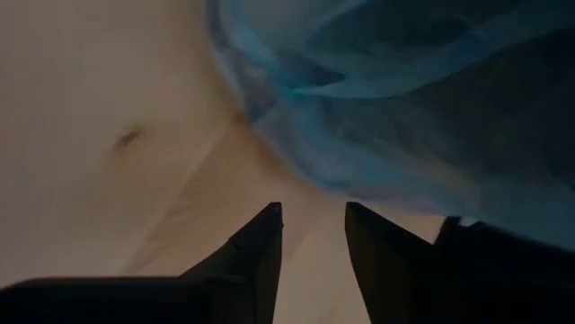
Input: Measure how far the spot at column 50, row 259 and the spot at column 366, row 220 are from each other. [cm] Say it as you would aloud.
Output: fifteen centimetres
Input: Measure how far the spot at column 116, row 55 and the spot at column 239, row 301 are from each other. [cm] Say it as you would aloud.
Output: fifteen centimetres
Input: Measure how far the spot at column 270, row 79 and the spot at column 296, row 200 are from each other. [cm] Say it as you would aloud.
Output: eight centimetres
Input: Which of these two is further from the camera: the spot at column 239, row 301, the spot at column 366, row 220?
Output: the spot at column 366, row 220
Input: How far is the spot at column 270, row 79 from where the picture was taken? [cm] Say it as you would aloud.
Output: eighteen centimetres
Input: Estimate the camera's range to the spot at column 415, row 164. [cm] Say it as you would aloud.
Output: twenty-two centimetres
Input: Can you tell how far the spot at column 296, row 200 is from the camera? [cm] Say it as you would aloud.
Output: twenty centimetres
